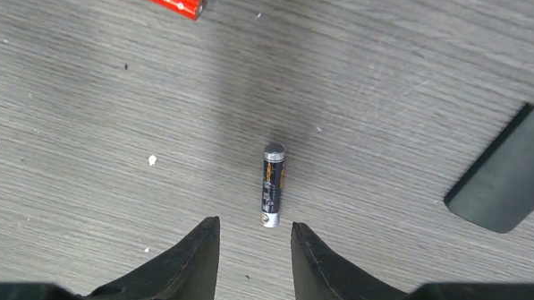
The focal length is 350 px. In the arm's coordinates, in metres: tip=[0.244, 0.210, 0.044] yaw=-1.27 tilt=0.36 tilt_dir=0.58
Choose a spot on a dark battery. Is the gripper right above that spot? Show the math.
Dark battery: pixel (274, 152)
Going straight down, the gripper lands at: (260, 197)
Offset right in the picture ≈ 0.007 m
Offset up in the picture ≈ 0.025 m
Picture right, in the arm's axes = (cos(yaw), sin(yaw)) = (cos(-1.27), sin(-1.27)) = (0.296, -0.955)
Picture up, in the arm's axes = (-sin(yaw), cos(yaw)) = (0.955, 0.296)
Move = offset right × picture right + offset up × picture up = 0.007 × (0.296, -0.955) + 0.025 × (0.955, 0.296) = (0.026, 0.001) m
New position = tip + move = (0.244, 0.210) + (0.026, 0.001) = (0.270, 0.211) m
Distance to move = √(0.026² + 0.001²) = 0.026 m
Lined up (within 0.02 m)? 0.026 ≥ 0.02, so no
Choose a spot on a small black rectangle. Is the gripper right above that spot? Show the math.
Small black rectangle: pixel (501, 189)
Going straight down, the gripper lands at: (260, 197)
Offset right in the picture ≈ 0.111 m
Offset up in the picture ≈ 0.010 m
Picture right, in the arm's axes = (cos(yaw), sin(yaw)) = (cos(-1.27), sin(-1.27)) = (0.296, -0.955)
Picture up, in the arm's axes = (-sin(yaw), cos(yaw)) = (0.955, 0.296)
Move = offset right × picture right + offset up × picture up = 0.111 × (0.296, -0.955) + 0.010 × (0.955, 0.296) = (0.042, -0.103) m
New position = tip + move = (0.244, 0.210) + (0.042, -0.103) = (0.286, 0.107) m
Distance to move = √(0.042² + (-0.103)²) = 0.111 m
Lined up (within 0.02 m)? 0.111 ≥ 0.02, so no
